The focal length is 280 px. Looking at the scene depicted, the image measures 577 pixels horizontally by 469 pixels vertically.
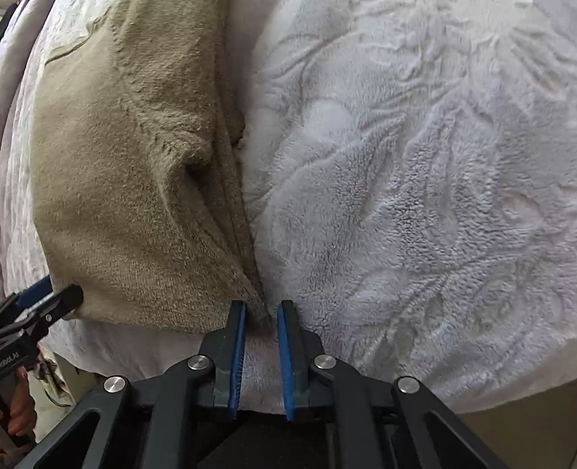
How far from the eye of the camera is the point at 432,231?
0.096 m

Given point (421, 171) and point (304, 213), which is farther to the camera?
point (304, 213)

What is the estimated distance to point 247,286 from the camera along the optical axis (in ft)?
0.395

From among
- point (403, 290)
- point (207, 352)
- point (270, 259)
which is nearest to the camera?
point (207, 352)

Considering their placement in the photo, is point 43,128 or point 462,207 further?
point 43,128

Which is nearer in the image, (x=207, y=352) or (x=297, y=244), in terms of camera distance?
(x=207, y=352)

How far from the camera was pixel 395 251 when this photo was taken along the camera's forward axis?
0.102 metres

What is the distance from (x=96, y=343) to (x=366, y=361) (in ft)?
0.799

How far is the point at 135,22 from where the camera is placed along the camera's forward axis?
101 mm

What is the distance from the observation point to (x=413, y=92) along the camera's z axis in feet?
0.310

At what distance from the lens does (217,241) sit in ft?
0.385

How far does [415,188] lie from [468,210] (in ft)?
0.077

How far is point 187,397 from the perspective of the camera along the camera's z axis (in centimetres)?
5.9

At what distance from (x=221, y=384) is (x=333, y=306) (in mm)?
60

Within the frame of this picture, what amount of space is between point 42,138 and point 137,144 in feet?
0.389

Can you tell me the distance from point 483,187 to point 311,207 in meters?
0.073

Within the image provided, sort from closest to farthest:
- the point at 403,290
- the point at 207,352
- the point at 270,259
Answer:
the point at 207,352
the point at 403,290
the point at 270,259

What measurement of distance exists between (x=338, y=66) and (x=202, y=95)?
0.063 meters

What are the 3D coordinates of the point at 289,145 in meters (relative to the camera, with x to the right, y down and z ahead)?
(0.001, -0.039, 0.118)

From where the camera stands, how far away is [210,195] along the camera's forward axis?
119 mm

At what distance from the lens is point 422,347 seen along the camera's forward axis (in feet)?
0.323

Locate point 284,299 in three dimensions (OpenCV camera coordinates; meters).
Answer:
(-0.001, 0.029, 0.119)

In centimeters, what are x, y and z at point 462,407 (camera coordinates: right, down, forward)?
(8.4, 7.9, 9.0)
